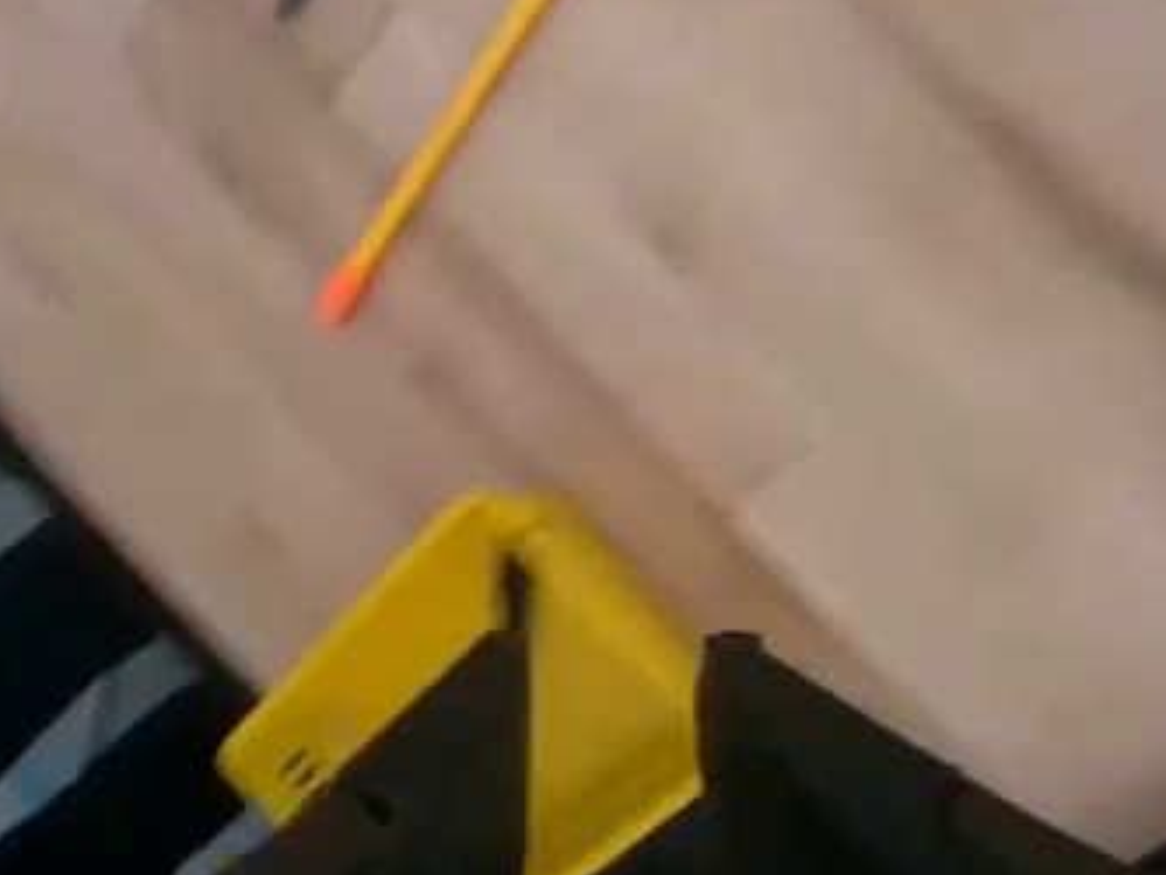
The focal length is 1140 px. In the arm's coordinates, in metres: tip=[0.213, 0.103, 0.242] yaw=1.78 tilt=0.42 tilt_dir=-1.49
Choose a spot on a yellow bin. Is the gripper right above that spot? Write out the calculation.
Yellow bin: pixel (614, 663)
Going straight down, the gripper lands at: (906, 310)
Error right in the image ≈ -0.083 m
Error up in the image ≈ -0.125 m
Image right, in the arm's axes = (cos(yaw), sin(yaw)) = (cos(1.78), sin(1.78)) = (-0.208, 0.978)
Image up, in the arm's axes = (-sin(yaw), cos(yaw)) = (-0.978, -0.208)
Move = error right × image right + error up × image up = -0.083 × (-0.208, 0.978) + (-0.125) × (-0.978, -0.208) = (0.140, -0.055) m
New position = tip + move = (0.213, 0.103) + (0.140, -0.055) = (0.353, 0.048) m
Length of the move = √(0.140² + (-0.055)²) = 0.150 m
Lined up (within 0.02 m)? 0.150 ≥ 0.02, so no
